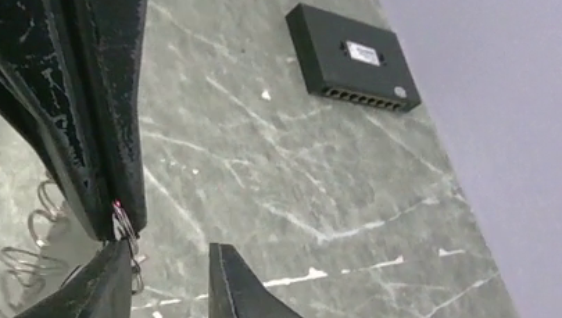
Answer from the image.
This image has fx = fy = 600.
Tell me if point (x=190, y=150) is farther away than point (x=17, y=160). Yes
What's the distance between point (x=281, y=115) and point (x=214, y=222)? Approximately 15.5 centimeters
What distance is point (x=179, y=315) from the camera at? Approximately 41.4 centimeters
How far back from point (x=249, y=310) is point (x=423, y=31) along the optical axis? Approximately 69.4 centimeters
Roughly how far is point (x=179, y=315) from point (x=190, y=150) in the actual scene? Approximately 14.0 centimeters
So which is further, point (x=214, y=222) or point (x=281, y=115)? Point (x=281, y=115)
